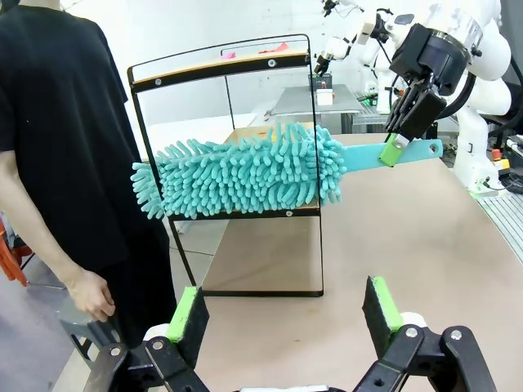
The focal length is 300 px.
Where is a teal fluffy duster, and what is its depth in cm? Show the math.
Position in the image: (246, 175)
Edges: (234, 142), (246, 213)
Span in pixels = sqrt((246 - 234)^2 + (213 - 142)^2) = 72 px
Actual span ≈ 8.7 cm
Distance = focal length * actual span / span in pixels = 300 * 8.7 / 72 = 36.2 cm
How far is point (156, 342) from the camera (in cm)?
9.4
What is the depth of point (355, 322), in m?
0.38
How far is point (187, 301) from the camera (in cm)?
12.2
